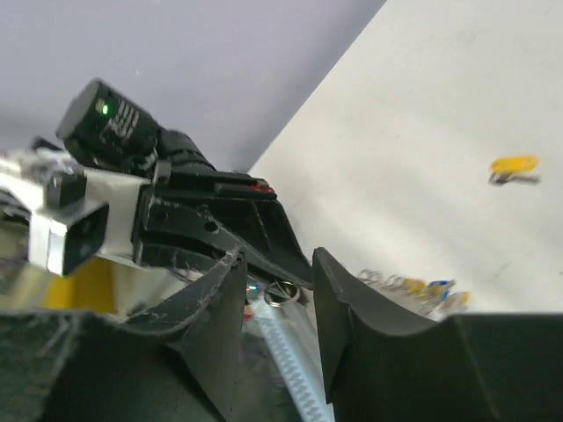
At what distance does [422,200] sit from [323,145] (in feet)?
0.838

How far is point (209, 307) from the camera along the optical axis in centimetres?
8.2

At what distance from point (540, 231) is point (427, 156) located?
186 millimetres

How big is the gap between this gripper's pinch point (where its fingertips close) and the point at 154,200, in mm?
103

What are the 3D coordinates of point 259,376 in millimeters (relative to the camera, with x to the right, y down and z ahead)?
(-39, 269, 561)

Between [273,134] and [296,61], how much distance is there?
182 mm

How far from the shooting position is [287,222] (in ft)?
0.850

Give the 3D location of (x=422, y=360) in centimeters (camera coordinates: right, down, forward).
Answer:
(1.7, 1.8, 4.1)

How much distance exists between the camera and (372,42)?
0.716 meters

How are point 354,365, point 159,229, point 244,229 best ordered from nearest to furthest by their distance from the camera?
point 354,365 → point 159,229 → point 244,229

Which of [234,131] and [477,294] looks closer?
[477,294]

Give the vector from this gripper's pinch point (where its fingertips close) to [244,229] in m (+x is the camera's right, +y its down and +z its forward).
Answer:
(-0.026, -0.006, 0.096)

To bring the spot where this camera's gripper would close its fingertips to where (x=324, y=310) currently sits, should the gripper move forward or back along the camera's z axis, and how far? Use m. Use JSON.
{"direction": "back", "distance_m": 0.040}

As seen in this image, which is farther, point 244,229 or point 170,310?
point 244,229

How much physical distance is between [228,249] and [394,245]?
0.331m

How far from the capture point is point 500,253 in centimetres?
39.7

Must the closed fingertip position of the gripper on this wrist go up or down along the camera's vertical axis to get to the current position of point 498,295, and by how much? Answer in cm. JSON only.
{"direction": "down", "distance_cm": 7.5}

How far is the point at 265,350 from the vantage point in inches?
22.69

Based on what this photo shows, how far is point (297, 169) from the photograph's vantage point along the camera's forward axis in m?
0.708

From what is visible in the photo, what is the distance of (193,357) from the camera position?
57mm

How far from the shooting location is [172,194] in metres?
0.222

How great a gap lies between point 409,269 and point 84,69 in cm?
66.2

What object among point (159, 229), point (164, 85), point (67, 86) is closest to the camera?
point (159, 229)

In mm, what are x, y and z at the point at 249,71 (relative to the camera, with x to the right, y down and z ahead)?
(-75, -317, 762)

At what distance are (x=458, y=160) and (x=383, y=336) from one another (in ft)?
1.639

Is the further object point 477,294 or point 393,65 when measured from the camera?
point 393,65

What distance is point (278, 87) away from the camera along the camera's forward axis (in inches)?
31.92
